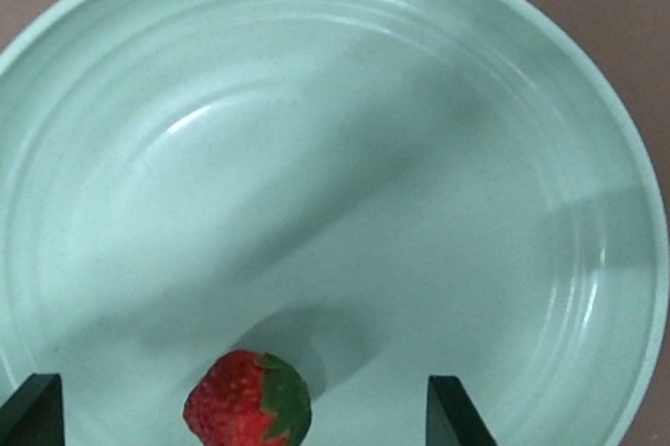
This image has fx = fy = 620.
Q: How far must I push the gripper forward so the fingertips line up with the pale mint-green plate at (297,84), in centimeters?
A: Roughly 1.2 centimeters
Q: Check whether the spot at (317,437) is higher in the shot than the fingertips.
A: No
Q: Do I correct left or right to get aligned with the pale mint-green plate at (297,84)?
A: Right
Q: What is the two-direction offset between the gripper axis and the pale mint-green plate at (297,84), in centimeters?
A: 1.4 centimeters right and 8.1 centimeters up
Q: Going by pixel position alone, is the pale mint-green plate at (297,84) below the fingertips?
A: No
